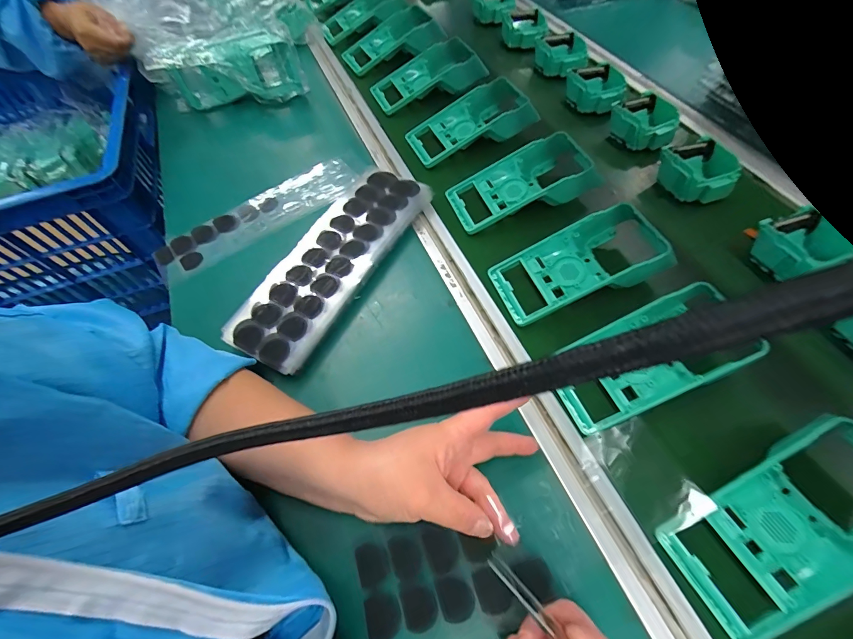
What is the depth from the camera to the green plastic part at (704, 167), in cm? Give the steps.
Opposite edges: (657, 170), (741, 170)
Physical size across the view ≈ 10.8 cm
Apparent size = 741 - 657 = 84 px
Focal length ≈ 370 px
Depth = focal length · physical size / apparent size = 370 · 10.8 / 84 = 47.6 cm
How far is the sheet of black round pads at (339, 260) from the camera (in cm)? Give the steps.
Opposite edges: (394, 174), (252, 357)
Physical size across the view ≈ 27.1 cm
Apparent size = √((394 - 252)² + (357 - 174)²) = 232 px
Depth = focal length · physical size / apparent size = 370 · 27.1 / 232 = 43.2 cm
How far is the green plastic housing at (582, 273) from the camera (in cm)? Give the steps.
Opposite edges: (503, 303), (655, 227)
Physical size across the view ≈ 18.4 cm
Apparent size = √((655 - 503)² + (303 - 227)²) = 170 px
Depth = focal length · physical size / apparent size = 370 · 18.4 / 170 = 40.0 cm
